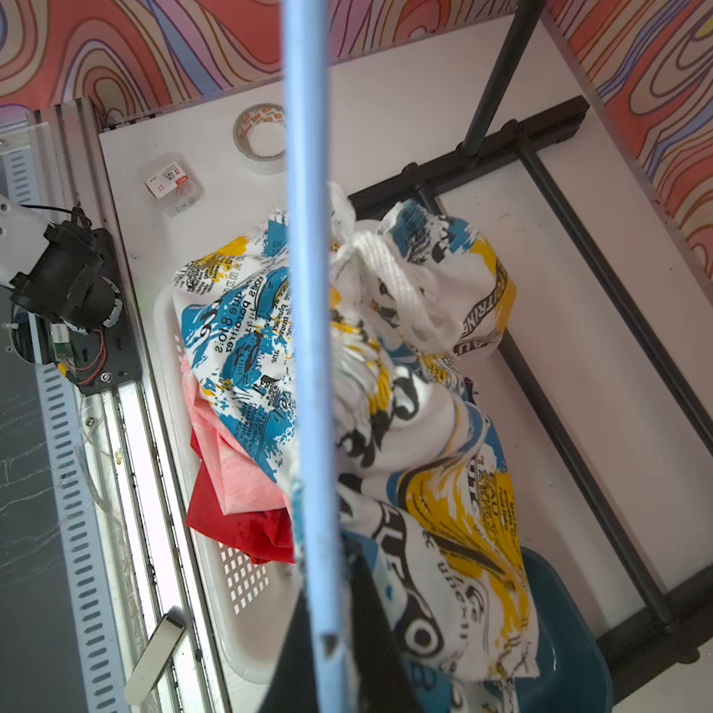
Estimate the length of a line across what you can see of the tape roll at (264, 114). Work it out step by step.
Actual span ≈ 10.0 cm
Opposite edges: (258, 104), (258, 173)
Apparent span = 173 − 104 = 69 px
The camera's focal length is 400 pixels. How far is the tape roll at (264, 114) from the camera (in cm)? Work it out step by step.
Distance from the camera = focal length × actual span / apparent span = 400 × 10.0 / 69 = 58.0 cm
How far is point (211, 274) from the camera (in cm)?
37.9
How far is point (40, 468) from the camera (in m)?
0.451
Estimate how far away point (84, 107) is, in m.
0.579
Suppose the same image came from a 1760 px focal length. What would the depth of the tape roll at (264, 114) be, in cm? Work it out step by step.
Distance from the camera = focal length × actual span / apparent span = 1760 × 10.0 / 69 = 255.1 cm
